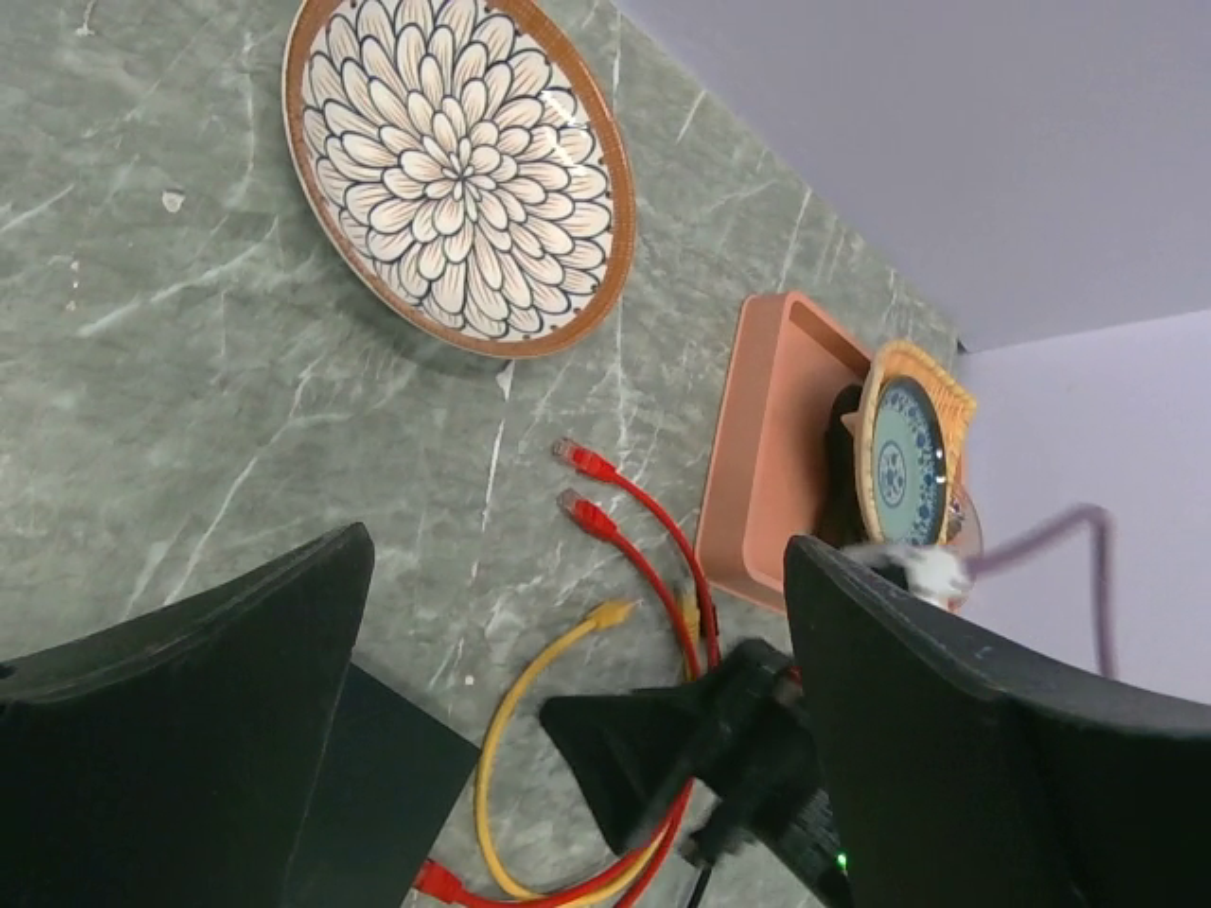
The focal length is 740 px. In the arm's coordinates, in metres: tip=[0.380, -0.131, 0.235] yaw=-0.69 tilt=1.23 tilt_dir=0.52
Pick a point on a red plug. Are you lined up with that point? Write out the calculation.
Red plug: at (587, 462)
Spot straight below the gripper: (216, 570)
Gap right in the picture ~ 0.191 m
Gap up in the picture ~ 0.071 m
Picture right, in the arm's axes = (cos(yaw), sin(yaw)) = (cos(-0.69), sin(-0.69)) = (0.771, -0.637)
Picture up, in the arm's axes = (-sin(yaw), cos(yaw)) = (0.637, 0.771)
Move = gap right * picture right + gap up * picture up = 0.191 * (0.771, -0.637) + 0.071 * (0.637, 0.771) = (0.192, -0.067) m
New position = tip + move = (0.380, -0.131) + (0.192, -0.067) = (0.572, -0.198) m
Length of the move = sqrt(0.192**2 + (-0.067)**2) = 0.203 m
Lined up (within 0.02 m)? 0.203 >= 0.02, so no
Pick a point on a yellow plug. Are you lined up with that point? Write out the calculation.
Yellow plug: at (612, 613)
Spot straight below the gripper: (216, 570)
Gap right in the picture ~ 0.212 m
Gap up in the picture ~ -0.016 m
Picture right, in the arm's axes = (cos(yaw), sin(yaw)) = (cos(-0.69), sin(-0.69)) = (0.771, -0.637)
Picture up, in the arm's axes = (-sin(yaw), cos(yaw)) = (0.637, 0.771)
Move = gap right * picture right + gap up * picture up = 0.212 * (0.771, -0.637) + (-0.016) * (0.637, 0.771) = (0.153, -0.147) m
New position = tip + move = (0.380, -0.131) + (0.153, -0.147) = (0.533, -0.278) m
Length of the move = sqrt(0.153**2 + (-0.147)**2) = 0.212 m
Lined up (within 0.02 m)? 0.212 >= 0.02, so no
